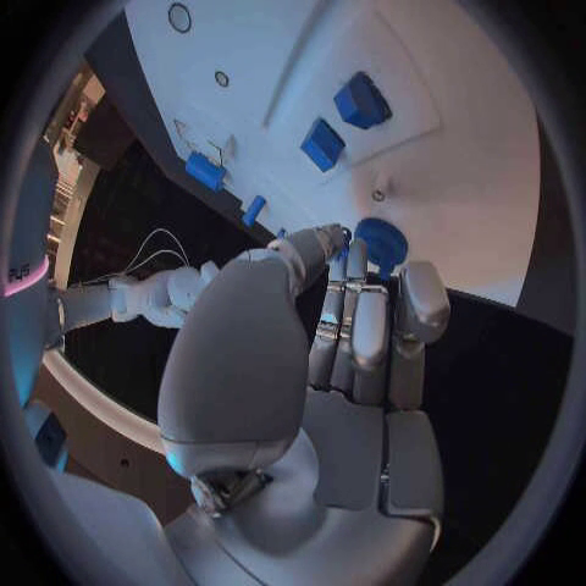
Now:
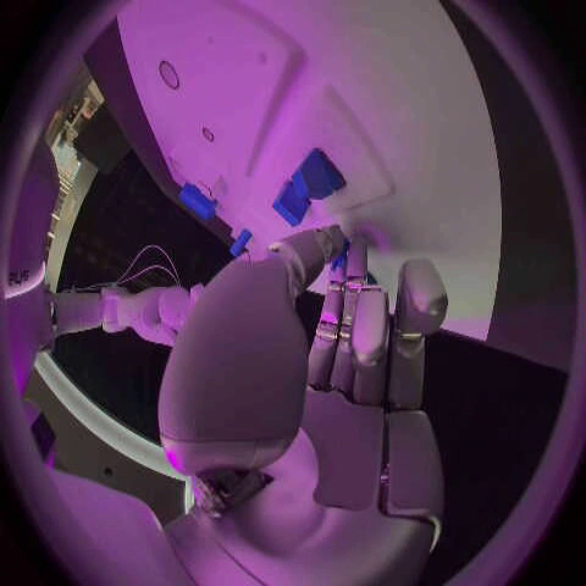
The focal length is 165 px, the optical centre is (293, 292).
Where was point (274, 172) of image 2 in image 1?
[300, 113]
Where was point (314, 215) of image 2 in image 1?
[348, 160]
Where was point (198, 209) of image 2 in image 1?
[205, 180]
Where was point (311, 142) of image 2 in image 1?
[353, 66]
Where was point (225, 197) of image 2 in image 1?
[235, 163]
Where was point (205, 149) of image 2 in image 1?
[217, 101]
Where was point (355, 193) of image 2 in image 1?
[400, 127]
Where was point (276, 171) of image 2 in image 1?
[303, 111]
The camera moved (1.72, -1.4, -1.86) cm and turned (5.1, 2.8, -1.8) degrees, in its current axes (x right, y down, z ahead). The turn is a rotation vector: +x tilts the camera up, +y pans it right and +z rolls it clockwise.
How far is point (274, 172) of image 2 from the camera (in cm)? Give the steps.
Same point in image 1: (300, 113)
Lens distortion: too large to triangulate
Estimated depth ≈ 10.9 cm
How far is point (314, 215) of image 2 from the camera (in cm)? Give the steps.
Same point in image 1: (348, 160)
Lens distortion: too large to triangulate
Estimated depth ≈ 12.3 cm
